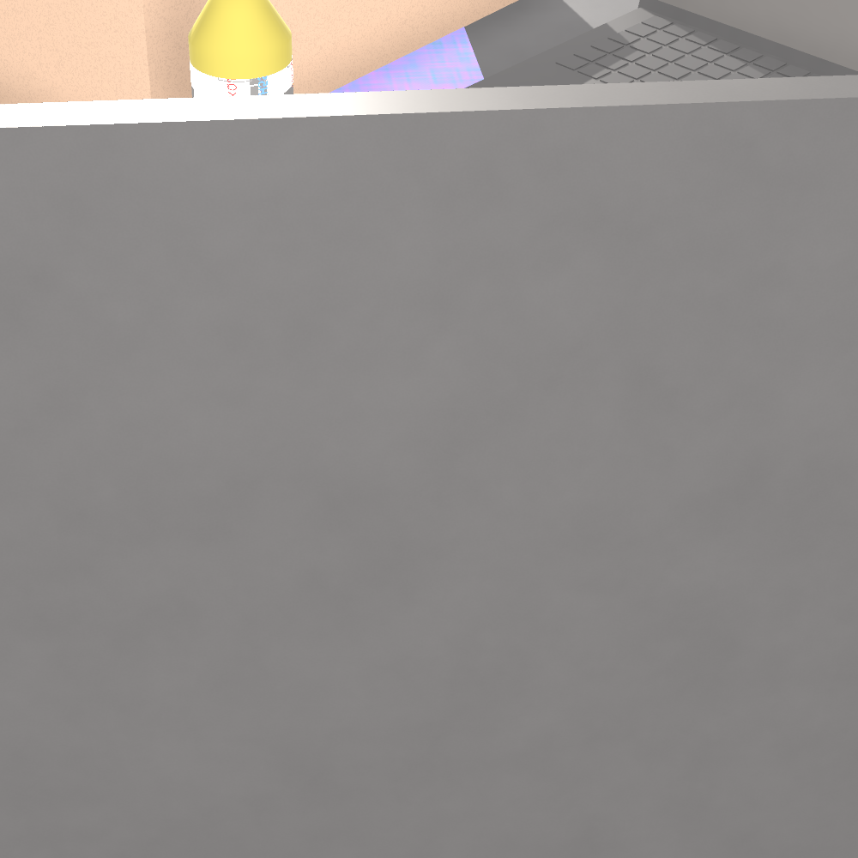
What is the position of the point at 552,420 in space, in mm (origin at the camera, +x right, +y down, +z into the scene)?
(55, -4, 741)

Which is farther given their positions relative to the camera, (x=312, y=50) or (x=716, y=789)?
(x=312, y=50)

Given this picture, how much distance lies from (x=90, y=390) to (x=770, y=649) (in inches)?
14.58

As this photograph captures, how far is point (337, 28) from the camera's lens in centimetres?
108.8

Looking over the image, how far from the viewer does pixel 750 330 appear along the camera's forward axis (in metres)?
0.724

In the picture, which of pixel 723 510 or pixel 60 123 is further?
pixel 723 510

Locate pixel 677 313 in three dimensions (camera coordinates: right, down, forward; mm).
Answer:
(106, -49, 714)

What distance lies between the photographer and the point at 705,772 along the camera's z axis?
899 millimetres

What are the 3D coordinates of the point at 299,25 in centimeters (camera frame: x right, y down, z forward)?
(-8.2, -25.6, 105.6)

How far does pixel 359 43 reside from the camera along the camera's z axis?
3.647ft

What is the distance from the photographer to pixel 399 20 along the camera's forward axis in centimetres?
113.5

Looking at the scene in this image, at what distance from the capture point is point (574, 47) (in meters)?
1.144

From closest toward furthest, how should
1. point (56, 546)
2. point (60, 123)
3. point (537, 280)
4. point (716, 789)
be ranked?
point (60, 123), point (537, 280), point (56, 546), point (716, 789)

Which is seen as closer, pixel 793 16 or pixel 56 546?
pixel 56 546

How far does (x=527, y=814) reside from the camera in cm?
90.2

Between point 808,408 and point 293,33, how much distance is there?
464 millimetres

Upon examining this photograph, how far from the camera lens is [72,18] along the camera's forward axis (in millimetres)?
993

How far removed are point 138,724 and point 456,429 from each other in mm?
231

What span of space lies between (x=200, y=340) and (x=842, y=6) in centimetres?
60.0

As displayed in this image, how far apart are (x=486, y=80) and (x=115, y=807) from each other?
0.528m

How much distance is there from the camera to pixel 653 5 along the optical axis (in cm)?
119.5

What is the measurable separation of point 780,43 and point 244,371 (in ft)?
1.919

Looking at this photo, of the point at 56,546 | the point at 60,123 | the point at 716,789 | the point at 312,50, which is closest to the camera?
the point at 60,123
